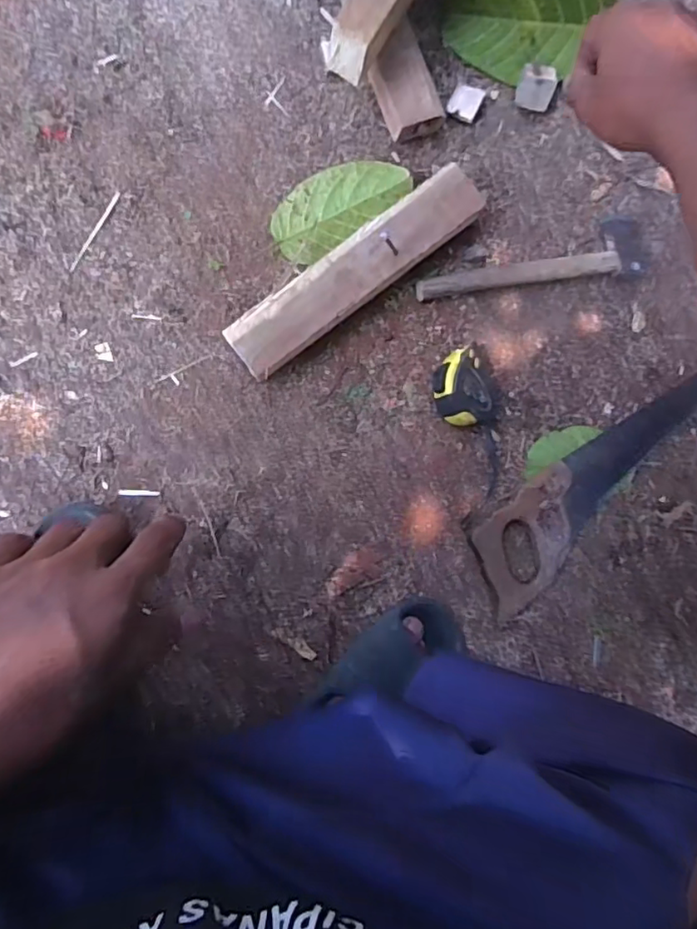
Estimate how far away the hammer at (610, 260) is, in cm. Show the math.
Edge pixels: (415, 285), (648, 256)
Physical size parallel to the image plane ≈ 26.2 cm
Size in pixels = √((648 − 415)² + (285 − 256)²) = 235 px
Focal length ≈ 590 px
Depth = focal length × physical size / size in pixels = 590 × 26.2 / 235 = 65.8 cm
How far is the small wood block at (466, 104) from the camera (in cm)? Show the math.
Edge pixels: (476, 87), (459, 121)
Physical size parallel to the image plane ≈ 4.2 cm
Size in pixels = √((476 − 459)² + (121 − 87)²) = 38 px
Depth = focal length × physical size / size in pixels = 590 × 4.2 / 38 = 65.2 cm
